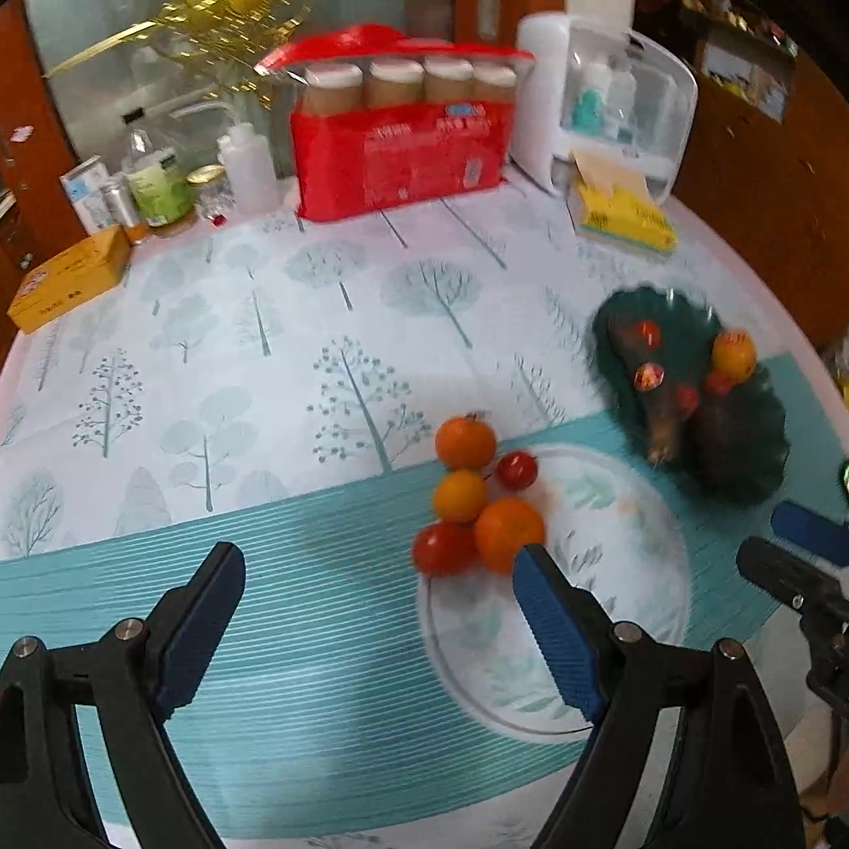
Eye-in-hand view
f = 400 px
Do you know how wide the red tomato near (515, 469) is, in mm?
about 27 mm
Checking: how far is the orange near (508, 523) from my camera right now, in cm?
about 21.1 cm
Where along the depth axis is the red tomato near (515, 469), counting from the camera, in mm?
about 241 mm
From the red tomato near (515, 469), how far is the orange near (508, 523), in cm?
about 4.3 cm
